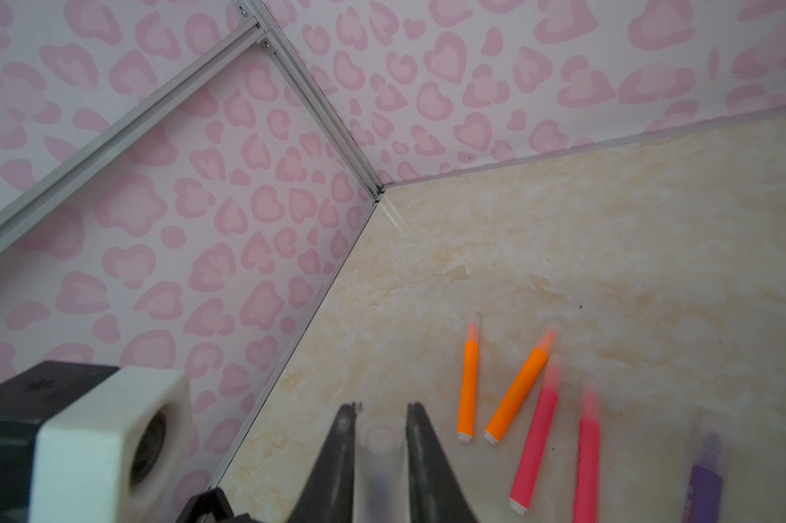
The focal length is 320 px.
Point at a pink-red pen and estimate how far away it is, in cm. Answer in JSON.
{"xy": [537, 439], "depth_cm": 28.1}
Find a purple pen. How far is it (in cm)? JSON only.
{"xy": [706, 477], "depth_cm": 21.6}
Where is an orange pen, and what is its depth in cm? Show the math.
Location: (524, 380)
Edge pixels: (489, 441), (558, 322)
Size in the image = √((558 − 489)² + (441 − 322)²) = 138 px
Actual size ≈ 13.7 cm
Depth = focal length × actual size / size in the image = 320 × 13.7 / 138 = 31.8 cm
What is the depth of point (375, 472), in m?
0.078
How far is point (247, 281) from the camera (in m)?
0.597
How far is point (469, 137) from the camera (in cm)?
59.5
